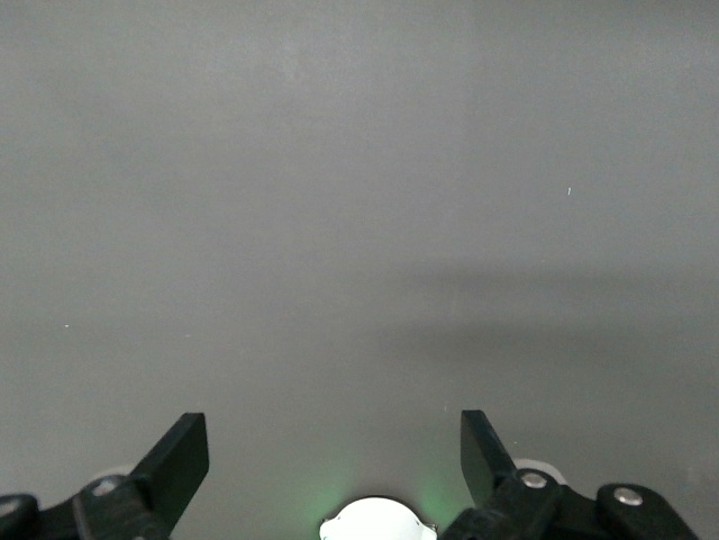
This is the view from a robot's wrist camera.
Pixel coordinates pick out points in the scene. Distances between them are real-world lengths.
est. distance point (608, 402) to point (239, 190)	0.574 metres
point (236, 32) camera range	0.509 metres
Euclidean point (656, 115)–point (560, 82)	0.118 metres
